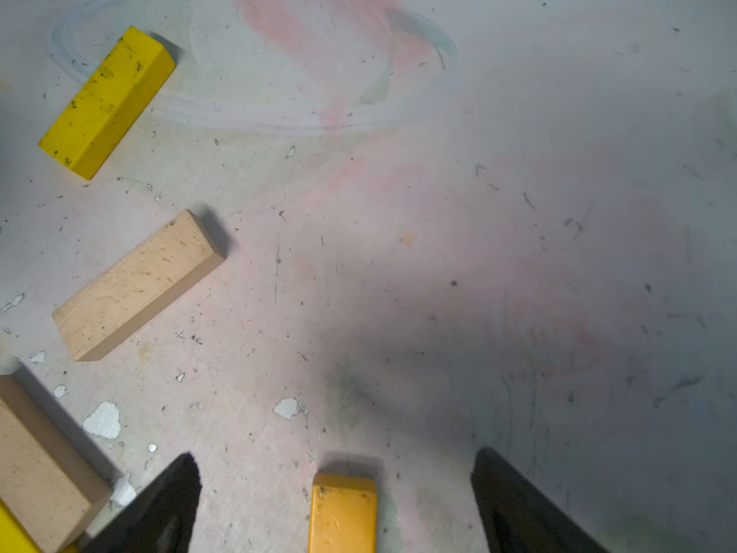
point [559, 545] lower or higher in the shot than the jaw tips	lower
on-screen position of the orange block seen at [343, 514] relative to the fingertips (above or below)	below
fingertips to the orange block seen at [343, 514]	0.01 metres right, 0.06 metres down and 0.02 metres forward
